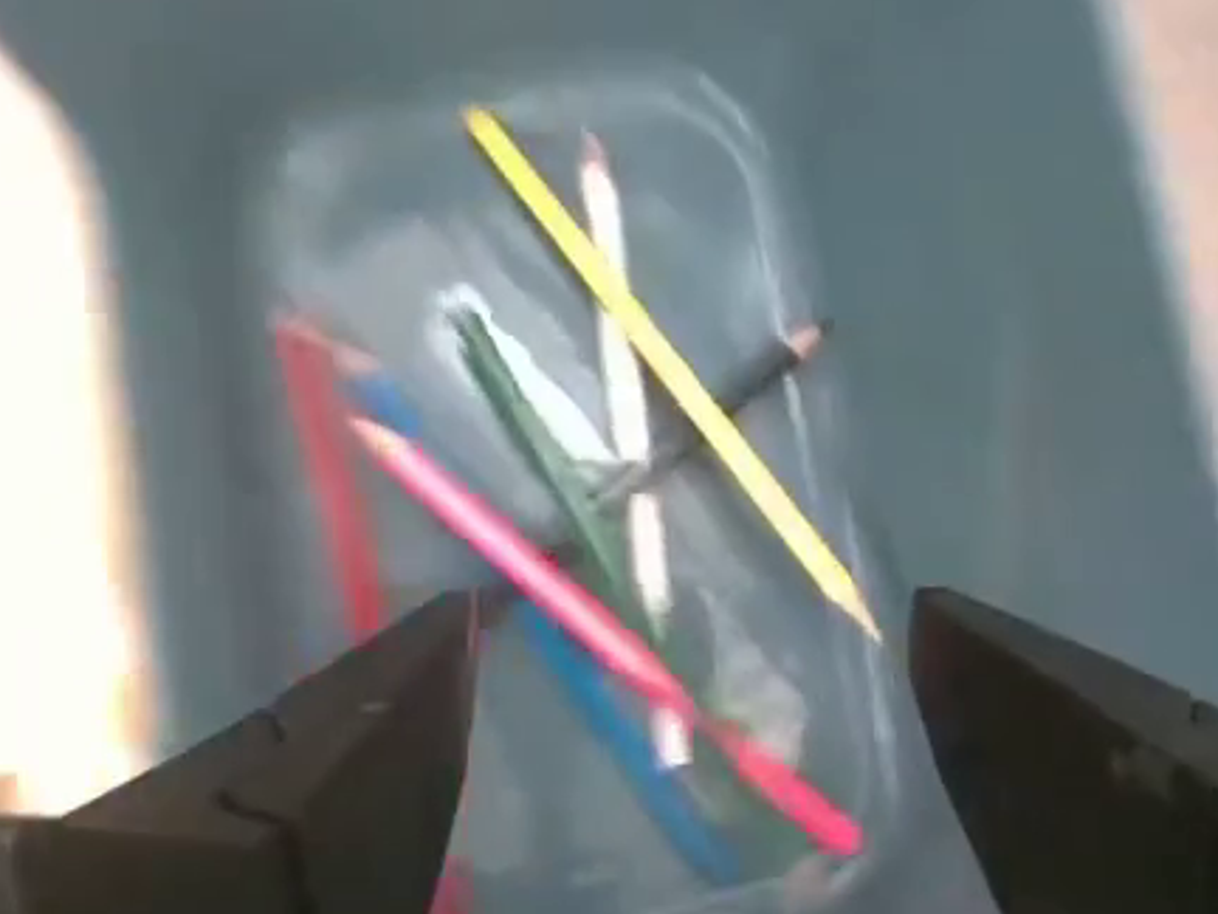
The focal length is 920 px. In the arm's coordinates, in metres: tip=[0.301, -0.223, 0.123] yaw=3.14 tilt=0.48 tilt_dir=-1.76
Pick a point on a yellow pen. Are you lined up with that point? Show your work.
Yellow pen: at (599, 275)
Spot straight below the gripper: (596, 589)
Gap right in the picture ≈ 0.000 m
Gap up in the picture ≈ 0.084 m
Picture right, in the arm's axes = (cos(yaw), sin(yaw)) = (cos(3.14), sin(3.14)) = (-1.000, 0.002)
Picture up, in the arm's axes = (-sin(yaw), cos(yaw)) = (-0.002, -1.000)
Move = gap right * picture right + gap up * picture up = 0.000 * (-1.000, 0.002) + 0.084 * (-0.002, -1.000) = (0.000, -0.084) m
Target = tip + move = (0.301, -0.223) + (0.000, -0.084) = (0.301, -0.307) m
Length of the move = sqrt(0.000^2 + (-0.084)^2) = 0.084 m
Lined up (within 0.02 m)? 0.084 >= 0.02, so no
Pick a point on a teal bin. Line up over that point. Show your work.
Teal bin: at (914, 66)
Spot straight below the gripper: (596, 589)
Gap right in the picture ≈ 0.063 m
Gap up in the picture ≈ 0.113 m
Picture right, in the arm's axes = (cos(yaw), sin(yaw)) = (cos(3.14), sin(3.14)) = (-1.000, 0.002)
Picture up, in the arm's axes = (-sin(yaw), cos(yaw)) = (-0.002, -1.000)
Move = gap right * picture right + gap up * picture up = 0.063 * (-1.000, 0.002) + 0.113 * (-0.002, -1.000) = (-0.063, -0.113) m
Target = tip + move = (0.301, -0.223) + (-0.063, -0.113) = (0.238, -0.336) m
Length of the move = sqrt((-0.063)^2 + (-0.113)^2) = 0.129 m
Lined up to begin with (within 0.02 m)? 0.129 >= 0.02, so no
